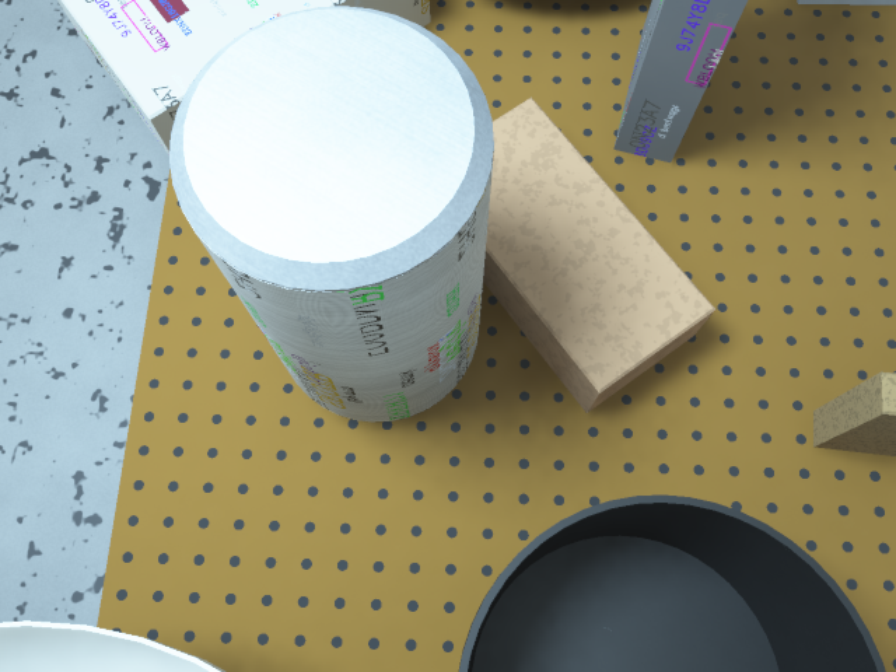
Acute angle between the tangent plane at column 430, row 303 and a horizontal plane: 90°
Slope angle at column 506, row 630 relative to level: 0°
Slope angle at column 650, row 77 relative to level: 90°
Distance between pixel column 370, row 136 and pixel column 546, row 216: 0.110 metres
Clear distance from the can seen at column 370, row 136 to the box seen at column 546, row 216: 0.005 metres
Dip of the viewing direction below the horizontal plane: 71°
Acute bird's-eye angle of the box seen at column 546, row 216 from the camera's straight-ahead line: 34°
